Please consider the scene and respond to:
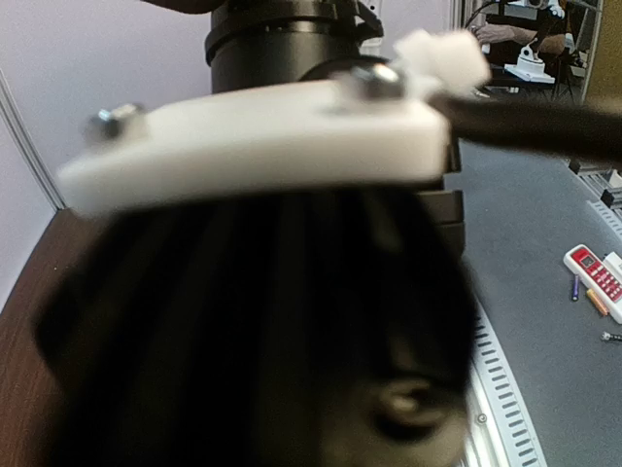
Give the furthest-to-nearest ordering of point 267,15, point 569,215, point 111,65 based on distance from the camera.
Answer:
point 111,65 > point 569,215 > point 267,15

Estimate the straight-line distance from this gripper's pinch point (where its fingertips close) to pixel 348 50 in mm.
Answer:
116

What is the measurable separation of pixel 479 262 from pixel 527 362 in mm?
155

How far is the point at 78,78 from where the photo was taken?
506 millimetres

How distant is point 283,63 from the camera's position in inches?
3.26

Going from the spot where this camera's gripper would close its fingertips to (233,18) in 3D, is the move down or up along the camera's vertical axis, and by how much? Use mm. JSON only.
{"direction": "up", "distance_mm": 123}

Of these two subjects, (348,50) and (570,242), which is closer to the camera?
(348,50)

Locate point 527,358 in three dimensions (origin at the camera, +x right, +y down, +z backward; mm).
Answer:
(235, 130, -305)

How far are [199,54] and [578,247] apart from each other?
74.0 cm

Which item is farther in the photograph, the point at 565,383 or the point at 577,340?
the point at 577,340

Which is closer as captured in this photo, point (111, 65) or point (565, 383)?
point (565, 383)

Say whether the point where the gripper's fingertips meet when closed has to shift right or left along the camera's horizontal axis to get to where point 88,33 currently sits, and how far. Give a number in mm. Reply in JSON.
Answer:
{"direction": "left", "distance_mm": 464}

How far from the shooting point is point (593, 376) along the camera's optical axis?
268 mm

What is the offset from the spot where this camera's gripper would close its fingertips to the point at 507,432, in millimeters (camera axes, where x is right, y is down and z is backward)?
(186, 135, -159)

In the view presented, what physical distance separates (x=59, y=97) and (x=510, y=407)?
955mm

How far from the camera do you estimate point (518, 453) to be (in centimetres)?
23.4

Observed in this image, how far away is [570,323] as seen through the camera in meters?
0.322

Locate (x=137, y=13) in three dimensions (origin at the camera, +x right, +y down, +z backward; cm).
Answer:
(-34.7, -43.8, -45.1)

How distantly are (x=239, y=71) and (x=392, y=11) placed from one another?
0.607 meters

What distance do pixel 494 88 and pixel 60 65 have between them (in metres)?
1.247

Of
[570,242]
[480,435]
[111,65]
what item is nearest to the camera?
[480,435]

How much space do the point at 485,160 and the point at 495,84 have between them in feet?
1.968

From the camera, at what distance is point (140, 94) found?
0.566 metres

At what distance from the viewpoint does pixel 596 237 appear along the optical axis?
0.409 metres

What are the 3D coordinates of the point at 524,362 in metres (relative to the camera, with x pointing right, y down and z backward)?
(0.230, 0.134, -0.303)

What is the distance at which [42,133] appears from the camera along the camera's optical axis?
0.565 metres

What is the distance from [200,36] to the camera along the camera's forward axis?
1.677ft
